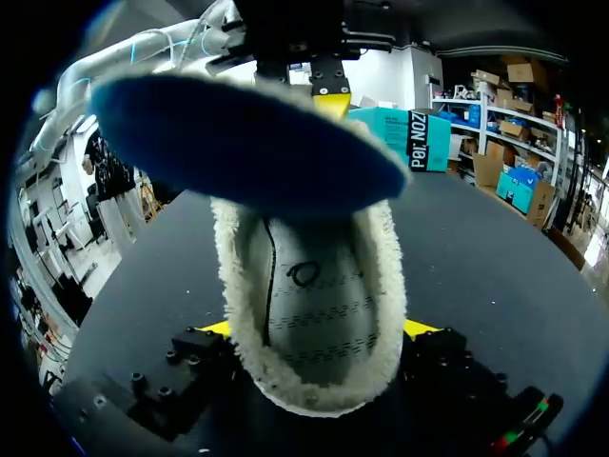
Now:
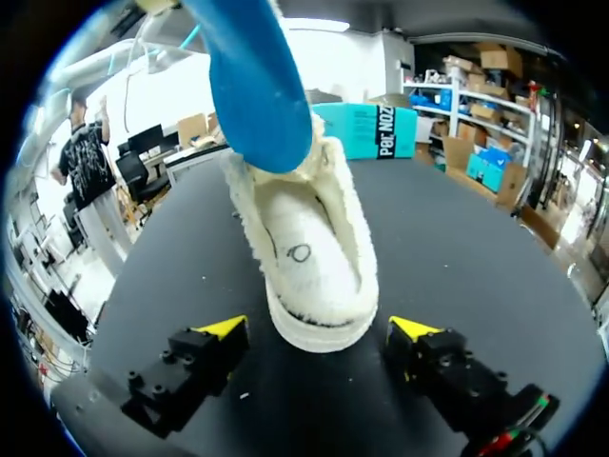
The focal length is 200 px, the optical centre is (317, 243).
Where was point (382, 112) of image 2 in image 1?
[414, 119]
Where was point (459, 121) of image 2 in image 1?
[487, 138]
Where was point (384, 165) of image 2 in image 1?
[416, 177]
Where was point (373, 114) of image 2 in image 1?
[405, 121]
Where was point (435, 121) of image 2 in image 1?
[464, 138]
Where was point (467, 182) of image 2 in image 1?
[497, 201]
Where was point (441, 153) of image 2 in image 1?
[469, 172]
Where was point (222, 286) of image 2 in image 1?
[207, 304]
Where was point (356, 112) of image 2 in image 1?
[387, 118]
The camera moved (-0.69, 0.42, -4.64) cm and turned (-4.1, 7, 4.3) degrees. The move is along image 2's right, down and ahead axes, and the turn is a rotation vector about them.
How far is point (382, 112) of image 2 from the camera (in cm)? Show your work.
In image 1: (414, 119)
Lens distortion: too large to triangulate
Estimated depth ≈ 39.0 cm
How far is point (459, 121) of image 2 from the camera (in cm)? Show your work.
In image 1: (487, 138)
Lens distortion: too large to triangulate
Estimated depth ≈ 182.2 cm
